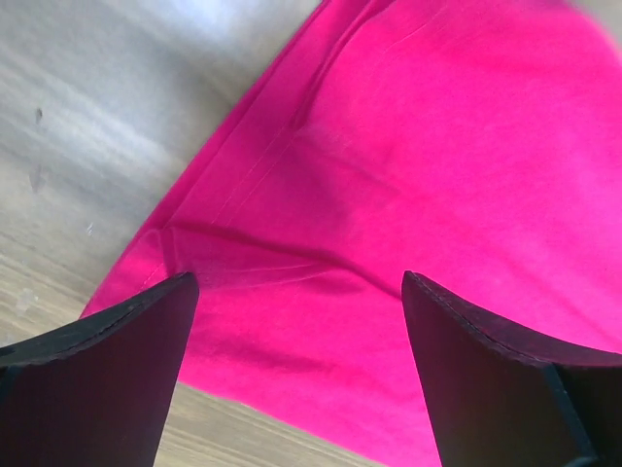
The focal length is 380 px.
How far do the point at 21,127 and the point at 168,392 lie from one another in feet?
0.374

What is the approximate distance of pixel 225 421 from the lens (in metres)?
0.222

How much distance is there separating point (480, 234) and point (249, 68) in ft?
0.444

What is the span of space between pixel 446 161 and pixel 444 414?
11.0cm

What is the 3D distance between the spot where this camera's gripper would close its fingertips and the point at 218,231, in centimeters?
4.8

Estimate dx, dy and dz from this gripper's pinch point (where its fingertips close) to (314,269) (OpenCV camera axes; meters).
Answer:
(0.006, -0.001, 0.038)

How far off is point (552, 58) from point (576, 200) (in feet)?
0.241

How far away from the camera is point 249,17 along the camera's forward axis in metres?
0.140

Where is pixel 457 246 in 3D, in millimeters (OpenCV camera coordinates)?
(73, 4, 194)

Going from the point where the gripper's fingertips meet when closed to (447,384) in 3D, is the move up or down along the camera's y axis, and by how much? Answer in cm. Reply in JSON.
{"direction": "down", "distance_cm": 2.4}

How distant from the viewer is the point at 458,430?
9.7 centimetres

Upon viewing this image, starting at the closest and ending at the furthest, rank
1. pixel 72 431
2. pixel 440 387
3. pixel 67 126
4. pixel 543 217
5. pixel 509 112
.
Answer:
pixel 72 431 < pixel 440 387 < pixel 67 126 < pixel 509 112 < pixel 543 217

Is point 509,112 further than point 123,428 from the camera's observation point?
Yes

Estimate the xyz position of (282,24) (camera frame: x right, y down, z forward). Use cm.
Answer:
(-1.2, -8.0, 14.2)

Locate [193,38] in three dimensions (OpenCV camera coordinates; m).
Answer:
(-0.044, -0.074, 0.140)

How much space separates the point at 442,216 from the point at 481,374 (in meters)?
0.113

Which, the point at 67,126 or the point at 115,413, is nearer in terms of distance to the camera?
the point at 115,413

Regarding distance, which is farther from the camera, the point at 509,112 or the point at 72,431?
the point at 509,112

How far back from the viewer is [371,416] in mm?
238

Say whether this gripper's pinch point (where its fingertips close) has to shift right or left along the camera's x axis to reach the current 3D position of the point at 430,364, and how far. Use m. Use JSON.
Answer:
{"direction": "right", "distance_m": 0.042}

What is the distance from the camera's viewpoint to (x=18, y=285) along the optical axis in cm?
16.9

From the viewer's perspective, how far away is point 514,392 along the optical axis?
0.229ft

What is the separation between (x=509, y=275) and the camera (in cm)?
20.7

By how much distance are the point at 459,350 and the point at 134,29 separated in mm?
150

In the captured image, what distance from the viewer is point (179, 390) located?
20.7cm

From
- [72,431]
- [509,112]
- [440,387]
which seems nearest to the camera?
[72,431]

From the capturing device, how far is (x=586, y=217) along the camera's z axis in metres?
0.198
